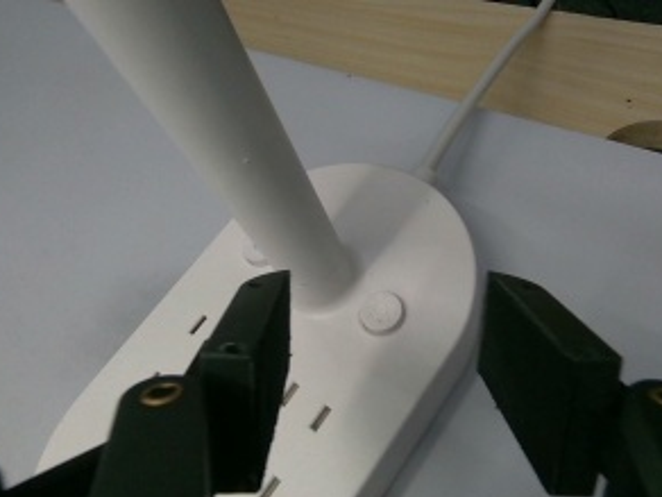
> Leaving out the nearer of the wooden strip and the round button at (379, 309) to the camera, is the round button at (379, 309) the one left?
No
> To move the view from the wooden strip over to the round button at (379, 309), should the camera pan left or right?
Left
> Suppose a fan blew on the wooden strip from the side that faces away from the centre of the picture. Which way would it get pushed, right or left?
Left
